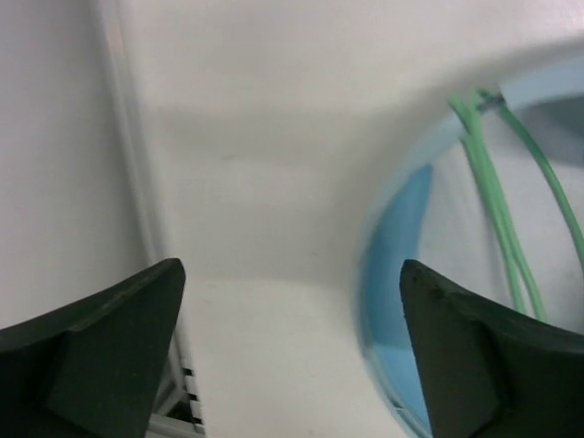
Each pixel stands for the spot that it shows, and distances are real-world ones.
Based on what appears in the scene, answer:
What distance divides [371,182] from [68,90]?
0.717 ft

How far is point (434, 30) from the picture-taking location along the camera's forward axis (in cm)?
16.9

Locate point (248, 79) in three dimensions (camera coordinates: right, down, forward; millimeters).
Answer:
(-23, -73, 208)

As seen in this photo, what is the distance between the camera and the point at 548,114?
0.17m

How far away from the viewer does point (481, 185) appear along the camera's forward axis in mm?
185

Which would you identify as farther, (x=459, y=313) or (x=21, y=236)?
(x=21, y=236)

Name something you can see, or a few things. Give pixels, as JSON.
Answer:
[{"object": "blue band", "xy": [398, 229]}]

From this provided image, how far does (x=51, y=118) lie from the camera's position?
0.877ft

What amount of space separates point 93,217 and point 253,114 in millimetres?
173

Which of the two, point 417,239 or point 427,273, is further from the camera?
point 417,239

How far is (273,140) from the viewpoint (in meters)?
0.22

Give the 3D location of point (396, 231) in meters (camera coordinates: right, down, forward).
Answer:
(0.050, 0.006, 0.187)

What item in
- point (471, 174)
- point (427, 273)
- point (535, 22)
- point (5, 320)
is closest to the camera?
point (427, 273)

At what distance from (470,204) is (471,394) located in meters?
0.13

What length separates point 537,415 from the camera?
0.199 feet

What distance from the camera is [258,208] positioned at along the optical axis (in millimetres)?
236

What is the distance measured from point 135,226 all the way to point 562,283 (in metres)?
0.32

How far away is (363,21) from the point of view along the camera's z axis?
178 mm
